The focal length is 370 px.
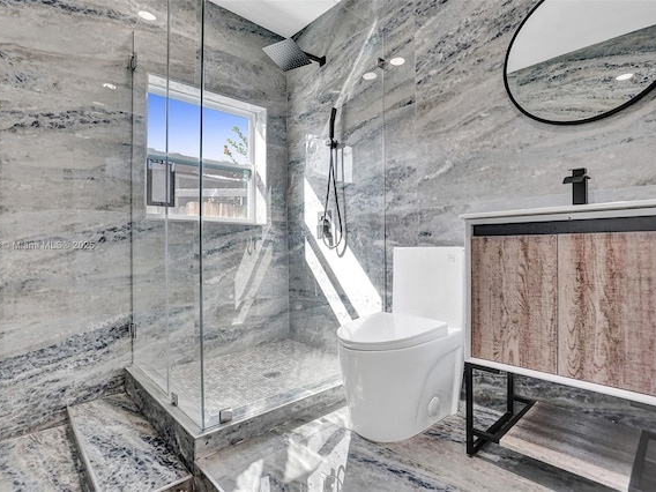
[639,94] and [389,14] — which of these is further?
[389,14]

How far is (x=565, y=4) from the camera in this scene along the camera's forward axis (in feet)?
5.31

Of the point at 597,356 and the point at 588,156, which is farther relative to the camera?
the point at 588,156

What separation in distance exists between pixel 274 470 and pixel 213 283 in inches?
39.1

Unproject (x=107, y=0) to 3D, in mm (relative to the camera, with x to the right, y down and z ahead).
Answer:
(-1380, -1537, 2249)

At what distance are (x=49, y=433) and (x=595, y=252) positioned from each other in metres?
2.63

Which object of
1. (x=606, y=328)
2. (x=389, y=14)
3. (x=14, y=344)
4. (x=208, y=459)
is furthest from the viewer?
(x=389, y=14)

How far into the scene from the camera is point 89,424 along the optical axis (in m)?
1.81

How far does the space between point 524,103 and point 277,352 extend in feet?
6.49

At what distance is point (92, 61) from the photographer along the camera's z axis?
7.14 ft

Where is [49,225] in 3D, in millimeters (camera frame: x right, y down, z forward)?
(-1572, -113, 2010)

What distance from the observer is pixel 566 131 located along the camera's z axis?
64.8 inches

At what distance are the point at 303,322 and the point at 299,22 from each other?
2.05 meters

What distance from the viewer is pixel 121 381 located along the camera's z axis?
2.23m

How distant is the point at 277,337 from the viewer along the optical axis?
2507 millimetres

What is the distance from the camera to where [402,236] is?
225 cm

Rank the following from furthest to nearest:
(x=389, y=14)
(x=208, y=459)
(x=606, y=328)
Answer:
(x=389, y=14), (x=208, y=459), (x=606, y=328)

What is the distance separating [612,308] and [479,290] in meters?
0.42

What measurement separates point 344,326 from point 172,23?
6.40ft

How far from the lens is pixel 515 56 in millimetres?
1764

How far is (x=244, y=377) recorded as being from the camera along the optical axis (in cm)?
208

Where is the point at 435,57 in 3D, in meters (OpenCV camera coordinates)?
(0.61, -1.07, 2.10)

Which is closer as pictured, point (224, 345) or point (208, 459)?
point (208, 459)
